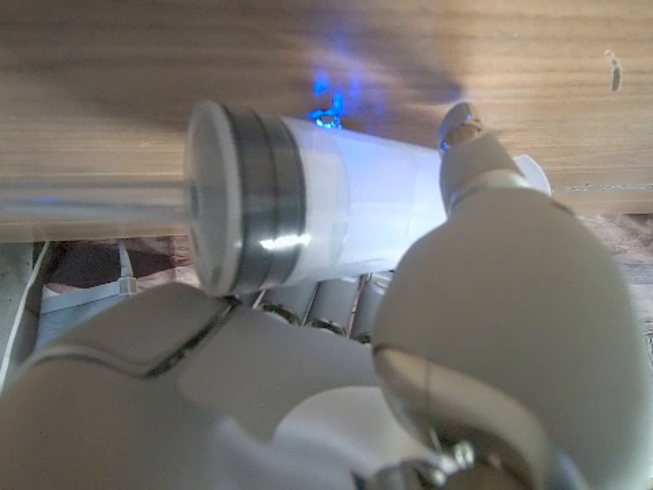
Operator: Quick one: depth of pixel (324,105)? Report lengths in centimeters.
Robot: approx. 13.4 centimeters
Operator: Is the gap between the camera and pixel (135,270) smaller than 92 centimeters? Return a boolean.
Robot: true
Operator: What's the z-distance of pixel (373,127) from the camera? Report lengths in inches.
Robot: approx. 6.2 inches
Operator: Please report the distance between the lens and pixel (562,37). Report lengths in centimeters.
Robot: approx. 9.6 centimeters
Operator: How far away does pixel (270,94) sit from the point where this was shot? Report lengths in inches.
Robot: approx. 4.9 inches
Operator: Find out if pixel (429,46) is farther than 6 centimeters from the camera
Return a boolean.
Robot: true
